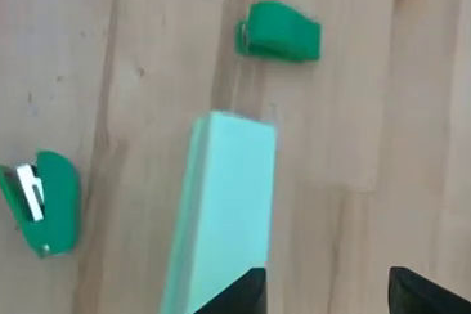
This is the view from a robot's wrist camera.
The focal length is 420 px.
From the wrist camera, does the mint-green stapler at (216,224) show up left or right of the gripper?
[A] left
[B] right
A
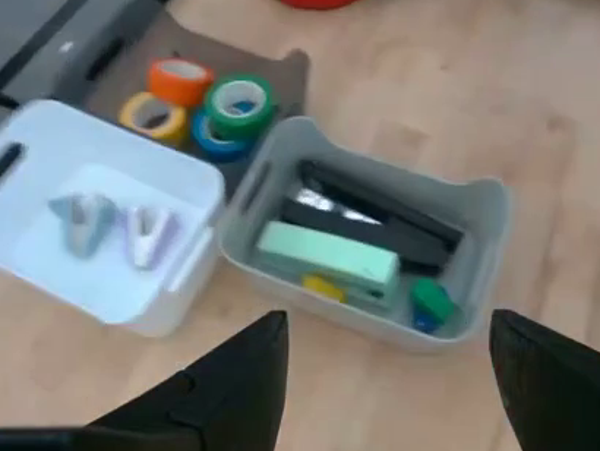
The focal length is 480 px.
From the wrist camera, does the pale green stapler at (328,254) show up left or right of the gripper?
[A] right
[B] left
B
